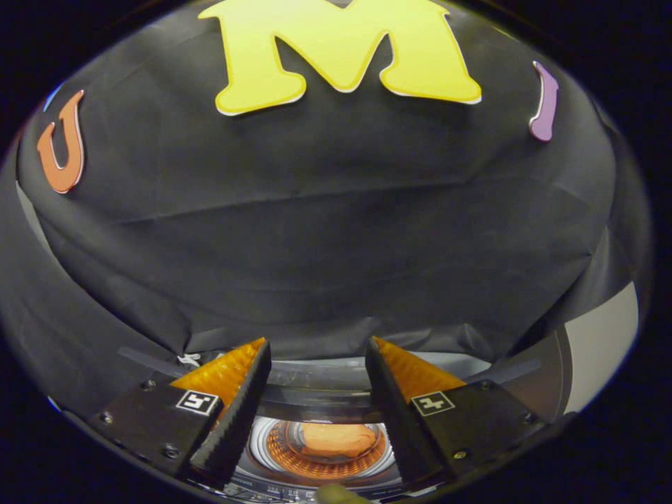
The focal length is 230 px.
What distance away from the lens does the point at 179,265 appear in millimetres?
423

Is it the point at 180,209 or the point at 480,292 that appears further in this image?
the point at 480,292

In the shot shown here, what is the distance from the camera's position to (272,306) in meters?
0.534

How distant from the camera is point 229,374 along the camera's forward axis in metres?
0.089

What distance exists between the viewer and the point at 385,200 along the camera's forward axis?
0.346m

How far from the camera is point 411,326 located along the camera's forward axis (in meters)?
0.724

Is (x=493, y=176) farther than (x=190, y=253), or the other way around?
(x=190, y=253)

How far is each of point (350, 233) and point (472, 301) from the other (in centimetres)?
52.7

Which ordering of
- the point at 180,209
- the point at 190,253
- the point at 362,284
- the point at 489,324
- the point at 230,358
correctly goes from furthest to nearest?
1. the point at 489,324
2. the point at 362,284
3. the point at 190,253
4. the point at 180,209
5. the point at 230,358

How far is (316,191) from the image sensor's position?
0.325 metres

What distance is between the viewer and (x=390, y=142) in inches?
10.65

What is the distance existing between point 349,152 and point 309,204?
11.0 cm

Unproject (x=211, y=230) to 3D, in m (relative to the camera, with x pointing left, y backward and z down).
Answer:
(0.223, -0.362, -0.045)

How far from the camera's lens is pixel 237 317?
0.570 metres

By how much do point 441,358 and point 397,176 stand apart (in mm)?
877

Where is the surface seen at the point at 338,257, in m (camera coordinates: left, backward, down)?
(-0.005, -0.431, 0.011)

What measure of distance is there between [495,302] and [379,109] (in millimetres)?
750
